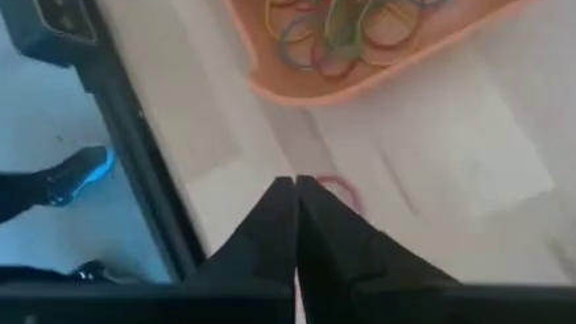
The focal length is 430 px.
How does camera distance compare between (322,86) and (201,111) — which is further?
(201,111)

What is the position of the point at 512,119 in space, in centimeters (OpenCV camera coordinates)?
(11.5, -2.3, 22.8)

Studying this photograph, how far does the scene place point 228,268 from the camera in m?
0.063

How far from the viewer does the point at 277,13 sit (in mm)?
236

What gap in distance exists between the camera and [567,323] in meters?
0.037

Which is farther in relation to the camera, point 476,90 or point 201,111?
point 201,111

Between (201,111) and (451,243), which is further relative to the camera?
(201,111)

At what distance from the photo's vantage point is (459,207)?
23.3cm

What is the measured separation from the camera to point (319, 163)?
0.813ft

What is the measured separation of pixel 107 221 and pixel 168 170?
402 mm

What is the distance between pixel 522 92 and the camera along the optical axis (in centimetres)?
22.7

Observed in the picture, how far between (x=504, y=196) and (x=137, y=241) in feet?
1.655

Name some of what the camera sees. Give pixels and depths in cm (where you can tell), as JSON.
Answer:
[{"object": "black frame rail", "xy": [116, 121], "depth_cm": 26.8}, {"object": "red band", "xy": [339, 192]}, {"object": "orange bin", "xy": [360, 87]}]

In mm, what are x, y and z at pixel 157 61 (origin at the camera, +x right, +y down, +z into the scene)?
(-85, -65, 267)

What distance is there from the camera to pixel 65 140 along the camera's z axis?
0.697 m

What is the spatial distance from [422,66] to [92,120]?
60.4 cm

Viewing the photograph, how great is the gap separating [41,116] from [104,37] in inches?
21.40

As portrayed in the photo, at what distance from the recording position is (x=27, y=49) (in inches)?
8.74
